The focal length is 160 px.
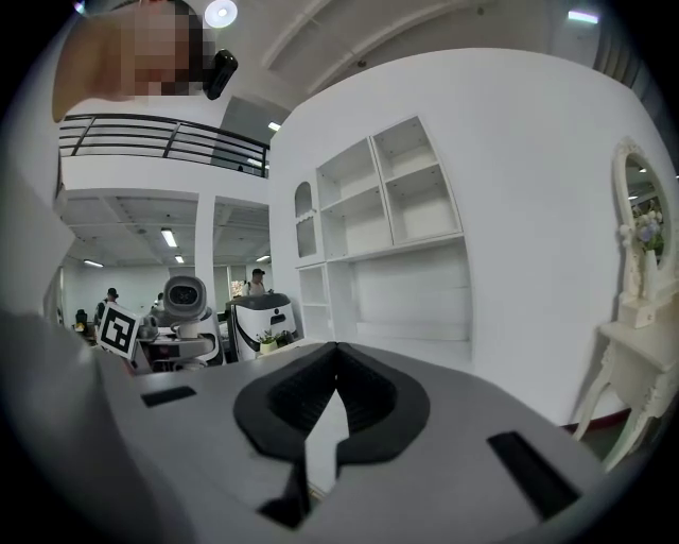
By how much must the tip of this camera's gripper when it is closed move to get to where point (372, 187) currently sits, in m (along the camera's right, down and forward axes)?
(0.171, -0.442, 0.624)

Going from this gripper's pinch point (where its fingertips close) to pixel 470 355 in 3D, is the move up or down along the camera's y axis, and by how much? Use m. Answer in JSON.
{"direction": "down", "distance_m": 0.332}

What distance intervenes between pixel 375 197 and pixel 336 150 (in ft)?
2.512

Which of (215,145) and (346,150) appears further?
(215,145)

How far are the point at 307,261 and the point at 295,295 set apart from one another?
0.805 m

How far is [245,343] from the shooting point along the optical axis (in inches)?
46.82

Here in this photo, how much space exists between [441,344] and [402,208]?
2.526 feet

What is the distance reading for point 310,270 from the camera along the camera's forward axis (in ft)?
3.792

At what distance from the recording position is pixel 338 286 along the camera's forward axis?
0.967 m

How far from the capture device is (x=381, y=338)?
3.003 feet

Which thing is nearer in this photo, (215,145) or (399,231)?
(399,231)

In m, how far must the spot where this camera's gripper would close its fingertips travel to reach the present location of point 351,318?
0.971

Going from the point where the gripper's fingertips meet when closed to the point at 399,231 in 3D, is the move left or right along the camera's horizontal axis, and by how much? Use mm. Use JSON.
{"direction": "right", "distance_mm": 296}

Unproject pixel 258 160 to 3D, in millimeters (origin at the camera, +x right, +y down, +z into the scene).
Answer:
(-1350, -1754, 2202)

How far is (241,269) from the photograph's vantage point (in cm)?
594.4

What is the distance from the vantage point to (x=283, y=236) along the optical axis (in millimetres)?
1806

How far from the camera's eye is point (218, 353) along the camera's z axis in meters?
0.946

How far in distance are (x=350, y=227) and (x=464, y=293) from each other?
805 millimetres

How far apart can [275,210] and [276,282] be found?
93.3cm

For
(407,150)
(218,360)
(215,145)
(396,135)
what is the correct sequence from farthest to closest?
(215,145) → (218,360) → (407,150) → (396,135)

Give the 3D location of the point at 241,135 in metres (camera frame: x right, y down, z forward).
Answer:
(-1.630, -2.174, 1.951)

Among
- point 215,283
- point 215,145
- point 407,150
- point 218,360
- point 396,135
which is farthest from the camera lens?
point 215,283

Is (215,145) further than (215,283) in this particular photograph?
No

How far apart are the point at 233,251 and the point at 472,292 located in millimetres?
5604

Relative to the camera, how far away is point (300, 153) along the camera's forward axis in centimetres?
157.8

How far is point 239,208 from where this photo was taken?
7.147 feet

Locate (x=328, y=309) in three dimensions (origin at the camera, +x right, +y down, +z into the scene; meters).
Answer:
(-0.089, 0.341, 1.233)
